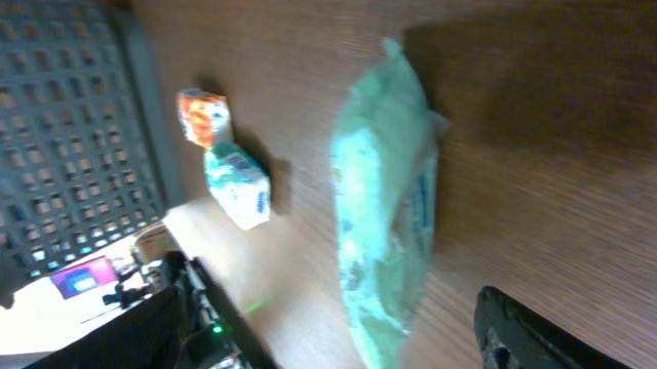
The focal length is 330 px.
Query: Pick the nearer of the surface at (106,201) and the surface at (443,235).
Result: The surface at (443,235)
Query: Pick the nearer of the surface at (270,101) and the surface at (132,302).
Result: The surface at (270,101)
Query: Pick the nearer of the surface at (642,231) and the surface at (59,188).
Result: The surface at (642,231)
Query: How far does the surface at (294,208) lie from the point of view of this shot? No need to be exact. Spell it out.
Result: Two hundred eighty-two millimetres
